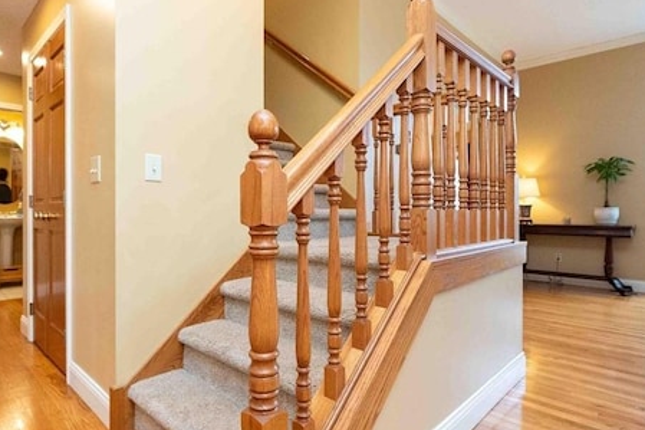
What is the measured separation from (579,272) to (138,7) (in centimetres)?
542

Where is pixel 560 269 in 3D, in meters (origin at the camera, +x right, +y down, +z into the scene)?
(2.95, 0.68, 5.29)

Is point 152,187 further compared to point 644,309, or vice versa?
point 644,309

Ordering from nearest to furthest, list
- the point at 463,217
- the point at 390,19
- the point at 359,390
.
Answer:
1. the point at 359,390
2. the point at 463,217
3. the point at 390,19

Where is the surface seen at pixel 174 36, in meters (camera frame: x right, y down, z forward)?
(-0.70, -0.83, 1.88)

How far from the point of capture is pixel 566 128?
5.27 meters

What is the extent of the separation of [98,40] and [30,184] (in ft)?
4.96

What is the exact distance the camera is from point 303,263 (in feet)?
3.40

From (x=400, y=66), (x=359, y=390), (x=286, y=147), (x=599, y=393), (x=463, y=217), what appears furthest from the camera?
(x=286, y=147)

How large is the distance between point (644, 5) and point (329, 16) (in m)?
3.20

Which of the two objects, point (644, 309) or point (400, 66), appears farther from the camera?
point (644, 309)

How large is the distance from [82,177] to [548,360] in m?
2.86

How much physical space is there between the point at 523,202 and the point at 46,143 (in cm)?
529

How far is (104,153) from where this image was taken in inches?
69.4

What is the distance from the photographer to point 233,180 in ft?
6.92

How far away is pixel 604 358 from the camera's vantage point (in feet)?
8.65

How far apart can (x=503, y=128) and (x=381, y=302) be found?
137 centimetres

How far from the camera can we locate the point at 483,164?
6.47 ft

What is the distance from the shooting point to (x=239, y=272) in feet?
6.93

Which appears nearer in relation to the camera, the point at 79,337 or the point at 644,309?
the point at 79,337

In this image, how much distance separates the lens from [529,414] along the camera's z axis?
6.29 feet

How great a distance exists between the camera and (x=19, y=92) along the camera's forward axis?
427 centimetres

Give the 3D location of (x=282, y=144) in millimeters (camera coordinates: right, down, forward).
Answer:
(-286, -488, 2830)
